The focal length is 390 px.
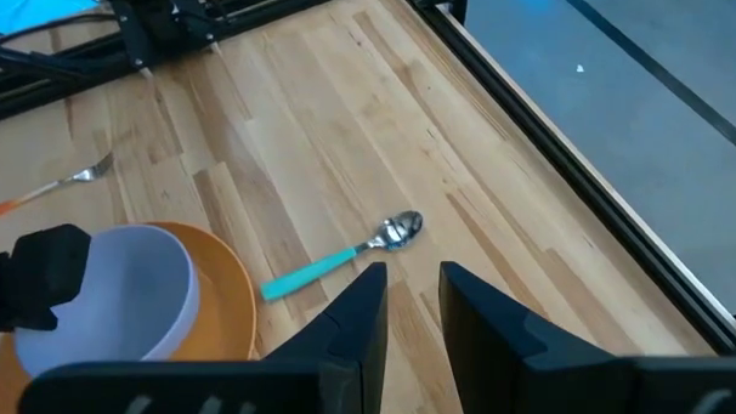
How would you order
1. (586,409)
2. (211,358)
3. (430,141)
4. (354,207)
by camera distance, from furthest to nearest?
(430,141)
(354,207)
(211,358)
(586,409)

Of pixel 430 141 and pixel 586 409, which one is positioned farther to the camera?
pixel 430 141

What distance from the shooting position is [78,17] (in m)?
0.66

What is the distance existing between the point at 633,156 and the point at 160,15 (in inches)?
70.11

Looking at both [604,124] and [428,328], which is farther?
[604,124]

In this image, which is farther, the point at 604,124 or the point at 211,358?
the point at 604,124

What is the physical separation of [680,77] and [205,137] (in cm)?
221.0

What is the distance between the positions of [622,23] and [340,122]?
2179 millimetres

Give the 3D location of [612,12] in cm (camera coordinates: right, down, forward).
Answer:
(130.6, -103.8, 205.2)

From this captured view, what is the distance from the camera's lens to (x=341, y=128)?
0.54 meters

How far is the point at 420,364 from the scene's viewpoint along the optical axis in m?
0.39

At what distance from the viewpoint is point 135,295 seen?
0.37 m

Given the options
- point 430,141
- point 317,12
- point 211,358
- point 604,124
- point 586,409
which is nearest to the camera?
point 586,409

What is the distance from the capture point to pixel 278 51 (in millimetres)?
612

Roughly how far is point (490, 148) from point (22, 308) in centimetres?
48.5

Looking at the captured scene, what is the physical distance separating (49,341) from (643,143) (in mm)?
2012

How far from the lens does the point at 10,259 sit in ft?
0.94

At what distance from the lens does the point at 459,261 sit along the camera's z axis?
1.449 ft

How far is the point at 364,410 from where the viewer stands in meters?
0.06

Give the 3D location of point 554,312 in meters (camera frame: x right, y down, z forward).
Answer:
(0.199, 0.112, 0.410)

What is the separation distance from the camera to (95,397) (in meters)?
0.04

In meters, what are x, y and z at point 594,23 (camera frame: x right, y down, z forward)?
(1.188, -0.962, 2.019)

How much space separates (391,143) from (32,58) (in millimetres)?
493
